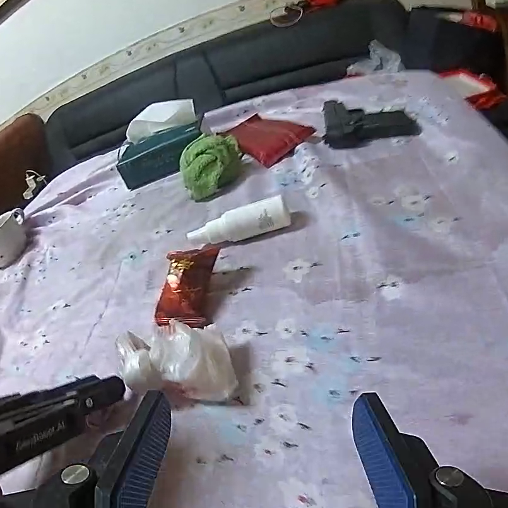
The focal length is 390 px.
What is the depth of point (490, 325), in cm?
21.3
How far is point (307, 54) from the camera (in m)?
1.28
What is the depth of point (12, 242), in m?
0.55
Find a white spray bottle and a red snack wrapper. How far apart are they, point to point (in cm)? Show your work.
White spray bottle: pixel (246, 219), depth ≈ 34.8 cm
Red snack wrapper: pixel (189, 286), depth ≈ 29.9 cm
Offset across the image ≈ 7.5 cm
Depth offset = 34.8 - 29.9 = 4.9 cm
Distance = sqrt(offset across the image^2 + depth offset^2) = sqrt(7.5^2 + 4.9^2) = 9.0 cm
